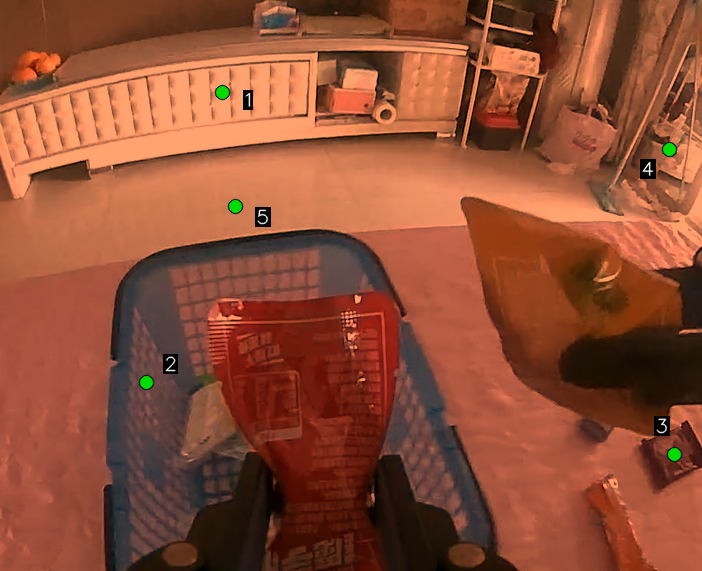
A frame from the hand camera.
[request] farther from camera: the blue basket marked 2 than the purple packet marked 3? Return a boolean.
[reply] False
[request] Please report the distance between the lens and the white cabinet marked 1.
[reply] 138.5 centimeters
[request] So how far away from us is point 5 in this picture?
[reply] 133.5 centimeters
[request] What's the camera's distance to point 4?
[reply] 183.3 centimeters
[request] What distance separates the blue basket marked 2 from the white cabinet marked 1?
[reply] 133.9 centimeters
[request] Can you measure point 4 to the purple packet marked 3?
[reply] 211.1 centimeters
